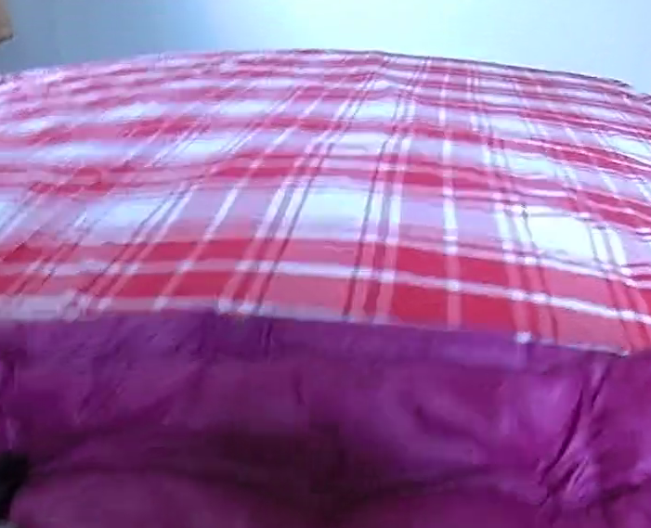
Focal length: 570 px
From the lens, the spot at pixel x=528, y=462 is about 18.2 centimetres away.
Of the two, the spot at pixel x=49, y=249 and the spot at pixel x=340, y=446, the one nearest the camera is the spot at pixel x=340, y=446.
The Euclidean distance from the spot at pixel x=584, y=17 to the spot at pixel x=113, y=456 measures 223.1 centimetres.
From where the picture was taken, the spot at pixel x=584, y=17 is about 185.1 centimetres away.
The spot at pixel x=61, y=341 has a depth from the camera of 22.8 centimetres.
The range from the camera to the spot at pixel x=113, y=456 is 18.2 centimetres.
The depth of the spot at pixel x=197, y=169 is 50.3 centimetres.
